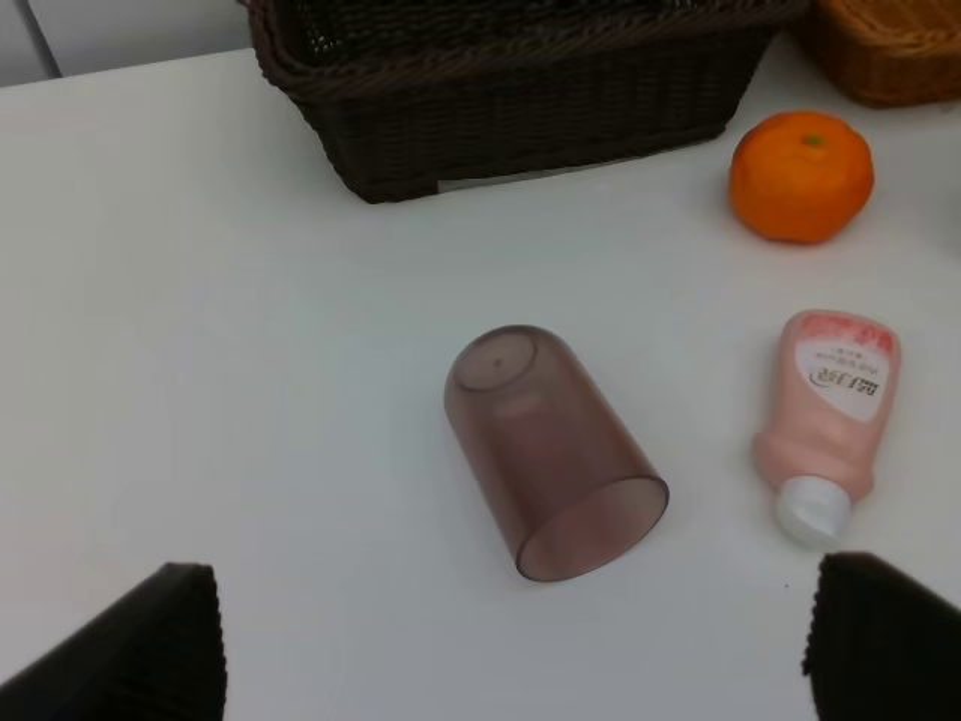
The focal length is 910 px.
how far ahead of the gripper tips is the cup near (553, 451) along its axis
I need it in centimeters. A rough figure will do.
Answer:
19
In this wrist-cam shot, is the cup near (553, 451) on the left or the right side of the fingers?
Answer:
right
